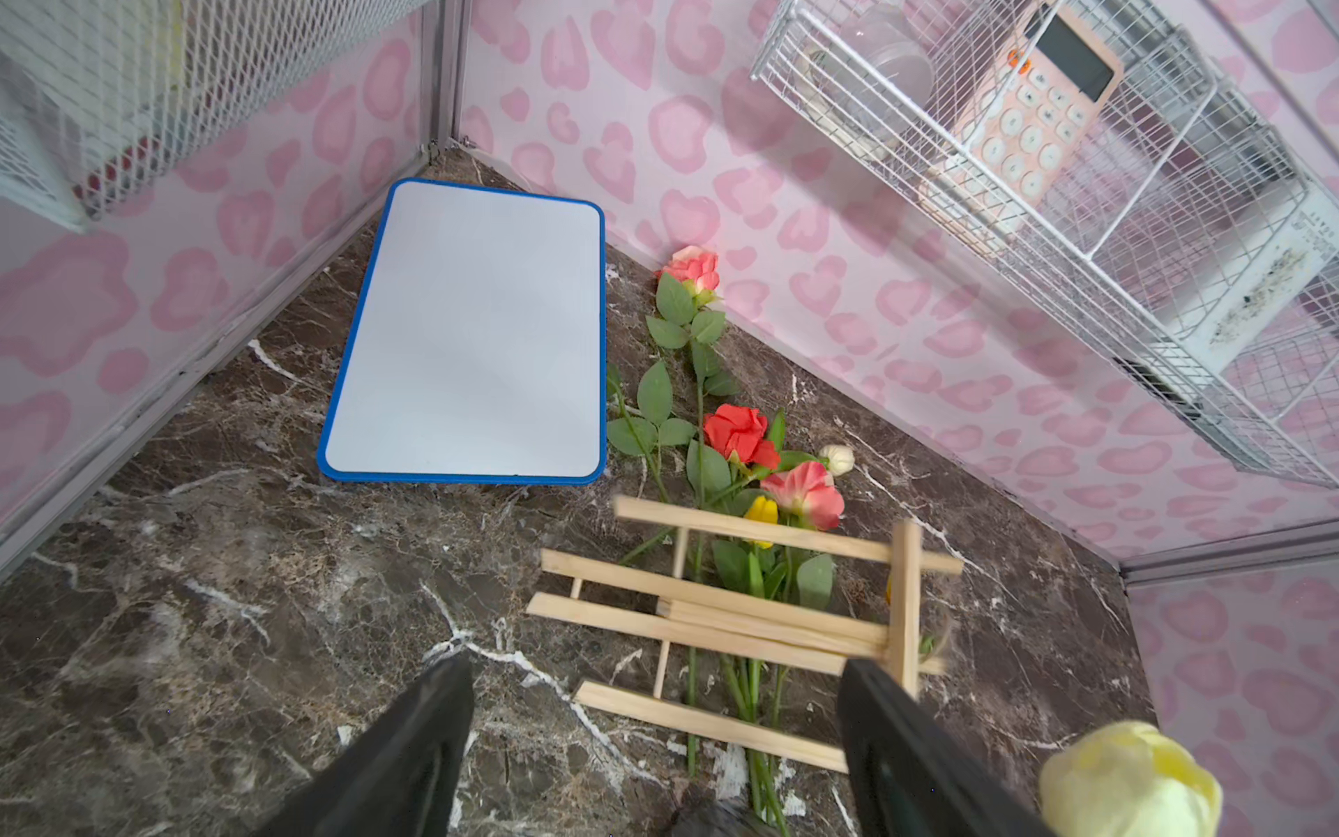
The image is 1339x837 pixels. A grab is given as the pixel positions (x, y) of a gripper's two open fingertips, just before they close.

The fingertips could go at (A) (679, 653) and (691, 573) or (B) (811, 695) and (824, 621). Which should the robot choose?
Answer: A

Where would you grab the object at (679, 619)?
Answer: [[677, 651], [690, 573]]

